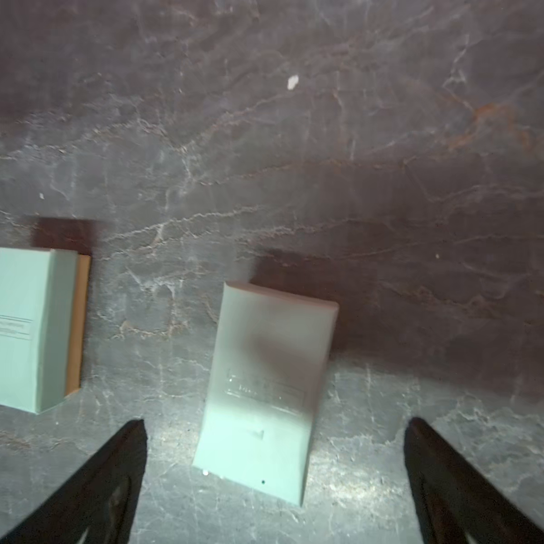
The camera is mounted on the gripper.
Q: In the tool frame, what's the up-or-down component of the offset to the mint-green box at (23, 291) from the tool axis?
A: Up by 5 mm.
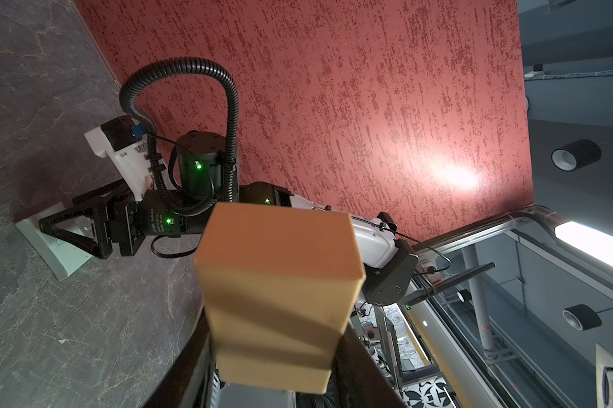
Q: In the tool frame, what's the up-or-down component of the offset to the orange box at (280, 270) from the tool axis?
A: Up by 38 mm.
